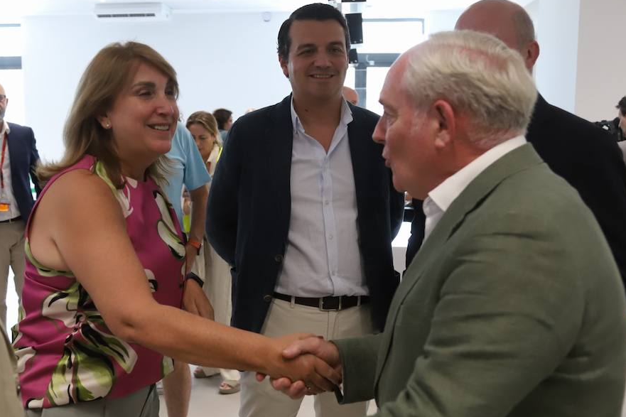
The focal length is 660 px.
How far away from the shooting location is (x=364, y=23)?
13.1 meters

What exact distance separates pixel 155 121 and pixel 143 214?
0.23 m

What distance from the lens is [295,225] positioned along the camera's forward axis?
222 cm

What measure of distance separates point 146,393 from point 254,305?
631 mm

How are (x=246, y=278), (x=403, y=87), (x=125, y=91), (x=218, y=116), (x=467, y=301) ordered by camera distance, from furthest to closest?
1. (x=218, y=116)
2. (x=246, y=278)
3. (x=125, y=91)
4. (x=403, y=87)
5. (x=467, y=301)

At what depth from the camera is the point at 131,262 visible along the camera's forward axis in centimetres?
137

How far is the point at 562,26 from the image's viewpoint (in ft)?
24.0

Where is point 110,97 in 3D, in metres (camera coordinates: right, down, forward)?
(-0.49, -0.27, 1.57)

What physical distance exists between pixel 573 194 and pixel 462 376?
13.0 inches

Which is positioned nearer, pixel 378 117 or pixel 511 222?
pixel 511 222

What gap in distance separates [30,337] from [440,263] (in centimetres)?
97

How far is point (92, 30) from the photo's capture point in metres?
11.9

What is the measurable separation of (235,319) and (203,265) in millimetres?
2061

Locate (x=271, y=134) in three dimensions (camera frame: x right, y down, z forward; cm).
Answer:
(-14, -25, 227)

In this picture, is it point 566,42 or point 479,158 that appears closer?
point 479,158

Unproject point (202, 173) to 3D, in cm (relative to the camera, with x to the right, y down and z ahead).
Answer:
(-58, -18, 342)

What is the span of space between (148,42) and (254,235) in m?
10.2

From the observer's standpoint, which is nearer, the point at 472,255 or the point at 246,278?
the point at 472,255

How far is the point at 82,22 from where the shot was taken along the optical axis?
1191 cm

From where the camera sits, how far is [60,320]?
1.44 m

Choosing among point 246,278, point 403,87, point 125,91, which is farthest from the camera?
point 246,278

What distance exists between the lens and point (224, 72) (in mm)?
12151

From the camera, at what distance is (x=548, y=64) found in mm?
7745
